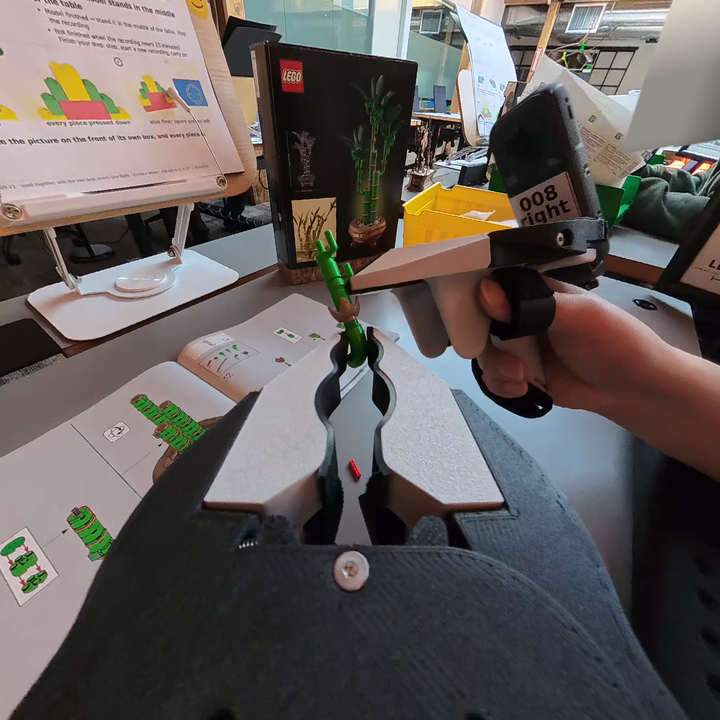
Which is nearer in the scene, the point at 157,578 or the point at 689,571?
the point at 157,578

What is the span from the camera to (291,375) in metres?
0.102

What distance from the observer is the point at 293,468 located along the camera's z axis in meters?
0.071

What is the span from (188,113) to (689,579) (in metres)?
0.591

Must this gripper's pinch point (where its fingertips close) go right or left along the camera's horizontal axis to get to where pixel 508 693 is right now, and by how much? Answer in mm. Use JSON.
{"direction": "right", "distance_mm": 20}

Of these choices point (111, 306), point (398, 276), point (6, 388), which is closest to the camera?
point (398, 276)

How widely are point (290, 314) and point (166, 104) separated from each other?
255 mm

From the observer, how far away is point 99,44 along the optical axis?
0.912 feet

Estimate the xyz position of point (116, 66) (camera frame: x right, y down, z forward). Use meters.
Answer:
(-0.233, -0.281, 0.289)

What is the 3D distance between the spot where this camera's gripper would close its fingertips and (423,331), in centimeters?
4.5

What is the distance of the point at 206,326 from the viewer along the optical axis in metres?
0.375

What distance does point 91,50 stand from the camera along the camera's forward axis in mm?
275

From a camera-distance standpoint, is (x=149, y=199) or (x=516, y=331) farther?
(x=149, y=199)

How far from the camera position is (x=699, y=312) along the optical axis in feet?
1.616

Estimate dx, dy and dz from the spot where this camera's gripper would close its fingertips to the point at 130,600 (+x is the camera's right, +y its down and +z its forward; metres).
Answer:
(-0.038, 0.054, -0.102)

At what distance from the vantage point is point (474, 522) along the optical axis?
61 millimetres

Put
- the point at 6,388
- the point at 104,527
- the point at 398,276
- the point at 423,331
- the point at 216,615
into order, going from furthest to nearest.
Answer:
1. the point at 6,388
2. the point at 104,527
3. the point at 423,331
4. the point at 398,276
5. the point at 216,615

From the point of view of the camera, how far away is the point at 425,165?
885 mm

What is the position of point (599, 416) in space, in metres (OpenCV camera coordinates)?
(0.245, 0.058, 0.310)

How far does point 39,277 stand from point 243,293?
7.212 feet

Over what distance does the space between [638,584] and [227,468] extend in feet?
0.867

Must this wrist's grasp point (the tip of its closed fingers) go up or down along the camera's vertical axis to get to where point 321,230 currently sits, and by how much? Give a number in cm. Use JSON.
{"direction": "up", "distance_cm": 17.3}

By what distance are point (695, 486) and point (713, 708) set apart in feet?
0.473

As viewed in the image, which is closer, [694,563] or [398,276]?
[398,276]

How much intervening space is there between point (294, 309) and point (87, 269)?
87.48 inches

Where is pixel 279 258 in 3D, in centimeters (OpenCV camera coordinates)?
(-12.7, -16.1, 47.6)

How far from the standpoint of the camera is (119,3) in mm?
282
